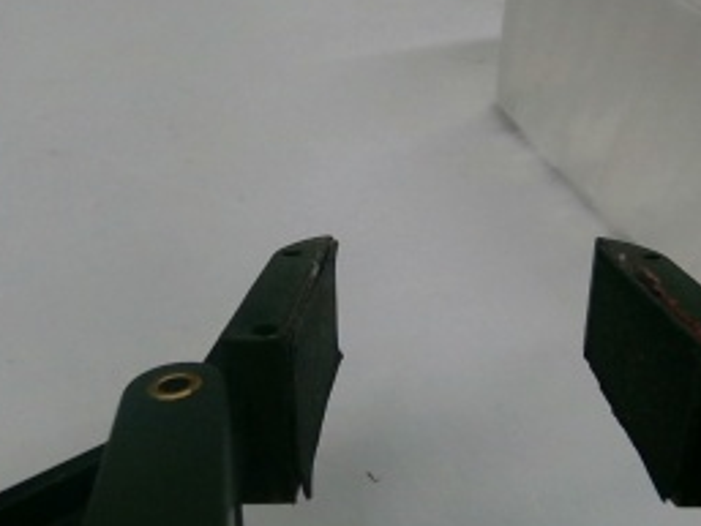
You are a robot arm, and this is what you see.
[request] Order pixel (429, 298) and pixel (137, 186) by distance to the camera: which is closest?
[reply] pixel (429, 298)
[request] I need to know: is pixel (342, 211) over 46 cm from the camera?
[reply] No
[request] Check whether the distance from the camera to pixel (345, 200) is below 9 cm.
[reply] No
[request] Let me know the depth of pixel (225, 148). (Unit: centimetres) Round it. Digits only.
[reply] 25
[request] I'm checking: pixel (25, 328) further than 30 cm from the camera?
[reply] No
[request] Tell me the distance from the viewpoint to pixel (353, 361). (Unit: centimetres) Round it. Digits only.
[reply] 18
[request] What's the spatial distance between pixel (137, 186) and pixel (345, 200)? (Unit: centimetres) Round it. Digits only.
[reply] 8
